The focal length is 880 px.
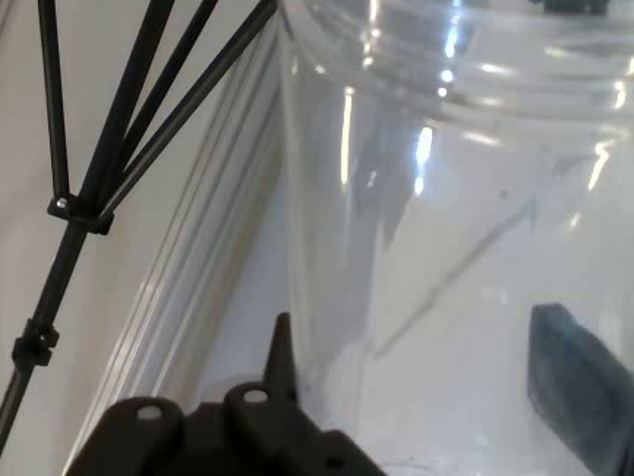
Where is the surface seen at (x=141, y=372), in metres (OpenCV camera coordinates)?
(-0.223, 0.172, 1.124)

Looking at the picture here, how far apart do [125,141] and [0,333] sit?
133.7 centimetres

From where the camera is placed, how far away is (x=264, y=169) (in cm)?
106.3

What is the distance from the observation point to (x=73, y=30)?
1.98 m

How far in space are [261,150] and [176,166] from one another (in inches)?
9.54

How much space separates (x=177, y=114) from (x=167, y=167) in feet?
1.79

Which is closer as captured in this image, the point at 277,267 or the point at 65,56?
the point at 277,267

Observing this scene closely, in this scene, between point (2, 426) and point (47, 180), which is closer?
point (2, 426)

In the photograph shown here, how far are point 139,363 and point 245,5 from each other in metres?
0.51

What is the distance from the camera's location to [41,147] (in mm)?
2071

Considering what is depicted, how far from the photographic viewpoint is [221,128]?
41.46 inches

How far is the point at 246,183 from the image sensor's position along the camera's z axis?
106.6cm

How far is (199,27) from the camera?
0.92 meters

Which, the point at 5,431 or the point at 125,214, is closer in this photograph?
the point at 5,431

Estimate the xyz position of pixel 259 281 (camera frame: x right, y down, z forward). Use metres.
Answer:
(-0.067, 0.052, 1.040)

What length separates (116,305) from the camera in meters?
1.39

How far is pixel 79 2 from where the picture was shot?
1.98 m
